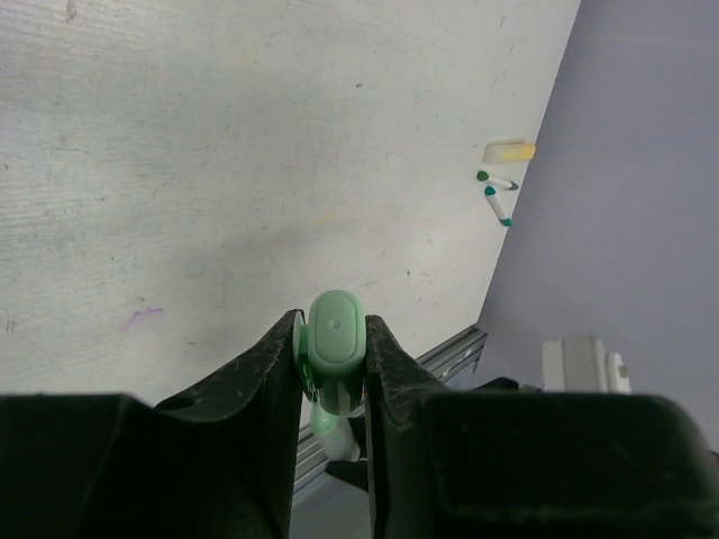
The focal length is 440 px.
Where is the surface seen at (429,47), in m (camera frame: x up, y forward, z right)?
(0.195, 0.378, 0.068)

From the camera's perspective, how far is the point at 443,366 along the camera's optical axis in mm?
733

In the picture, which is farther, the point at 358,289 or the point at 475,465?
the point at 358,289

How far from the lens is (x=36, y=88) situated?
190 millimetres

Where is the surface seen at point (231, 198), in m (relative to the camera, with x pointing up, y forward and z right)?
(0.050, 0.289, -0.078)

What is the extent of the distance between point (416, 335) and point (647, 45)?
19.11 inches

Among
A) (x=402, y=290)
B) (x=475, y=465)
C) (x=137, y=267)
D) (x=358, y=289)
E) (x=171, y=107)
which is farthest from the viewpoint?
(x=402, y=290)

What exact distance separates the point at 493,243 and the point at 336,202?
15.20 inches

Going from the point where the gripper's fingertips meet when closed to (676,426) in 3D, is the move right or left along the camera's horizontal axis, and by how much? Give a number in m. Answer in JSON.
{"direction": "right", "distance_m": 0.030}

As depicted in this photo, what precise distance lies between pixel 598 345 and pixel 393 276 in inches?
12.23

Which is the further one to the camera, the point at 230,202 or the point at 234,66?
the point at 230,202

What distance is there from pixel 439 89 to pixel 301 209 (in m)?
0.189

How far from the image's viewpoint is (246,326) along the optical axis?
34.7 cm

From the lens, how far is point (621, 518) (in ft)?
0.094

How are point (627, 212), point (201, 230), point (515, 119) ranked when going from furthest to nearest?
point (627, 212), point (515, 119), point (201, 230)

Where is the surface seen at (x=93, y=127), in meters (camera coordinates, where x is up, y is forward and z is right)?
(0.071, 0.212, -0.125)

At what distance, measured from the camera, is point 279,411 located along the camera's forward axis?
99 mm

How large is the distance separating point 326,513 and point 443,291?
13.95 inches

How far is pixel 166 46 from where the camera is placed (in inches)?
8.72

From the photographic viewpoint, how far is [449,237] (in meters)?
0.555

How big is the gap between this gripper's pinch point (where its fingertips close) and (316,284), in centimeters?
24.4

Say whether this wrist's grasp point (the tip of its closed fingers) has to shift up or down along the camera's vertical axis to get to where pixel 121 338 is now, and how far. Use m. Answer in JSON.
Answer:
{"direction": "down", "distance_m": 0.023}

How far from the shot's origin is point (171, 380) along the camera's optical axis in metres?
0.311

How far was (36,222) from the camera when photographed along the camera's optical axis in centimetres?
21.0

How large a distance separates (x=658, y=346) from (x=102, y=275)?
71.5 cm

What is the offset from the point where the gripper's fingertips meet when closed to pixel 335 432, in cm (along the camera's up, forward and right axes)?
(-7.6, 10.9, -0.4)

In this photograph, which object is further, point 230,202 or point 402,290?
point 402,290
